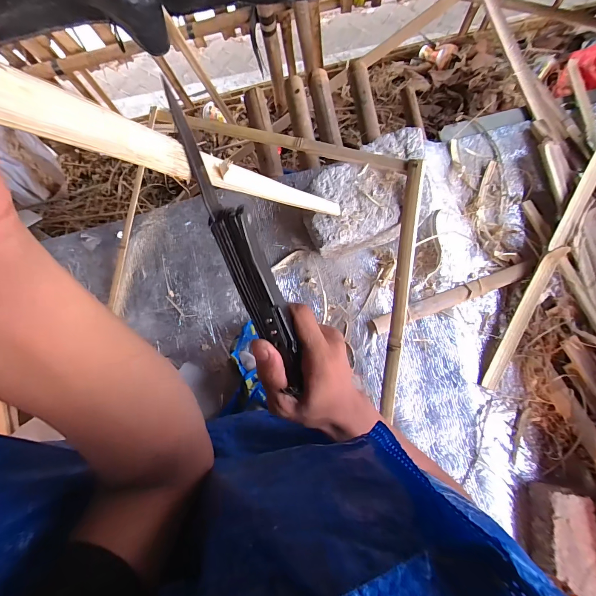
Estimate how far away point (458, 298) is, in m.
0.524
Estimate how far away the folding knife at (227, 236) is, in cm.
21.5
